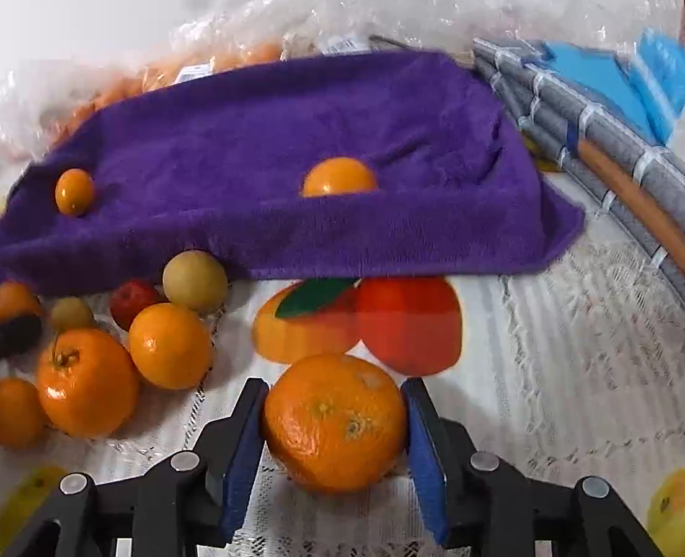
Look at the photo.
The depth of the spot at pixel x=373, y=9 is 12.3 inches.
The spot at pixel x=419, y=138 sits 8.6 inches from the camera.
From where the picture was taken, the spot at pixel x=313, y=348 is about 5.6 inches away.
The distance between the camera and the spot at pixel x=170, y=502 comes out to 2.4 inches.
